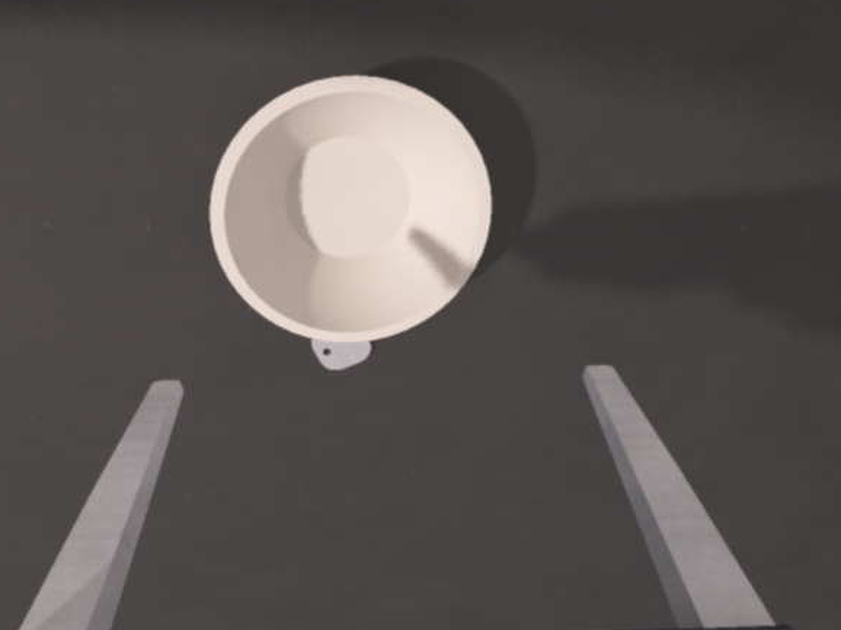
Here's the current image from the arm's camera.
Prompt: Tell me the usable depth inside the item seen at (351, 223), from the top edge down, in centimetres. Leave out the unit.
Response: 2.8

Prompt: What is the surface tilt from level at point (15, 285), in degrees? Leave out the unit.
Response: 0

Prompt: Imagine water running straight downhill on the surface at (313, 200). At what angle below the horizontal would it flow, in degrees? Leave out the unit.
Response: 0

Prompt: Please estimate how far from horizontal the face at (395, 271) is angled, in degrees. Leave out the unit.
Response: 51

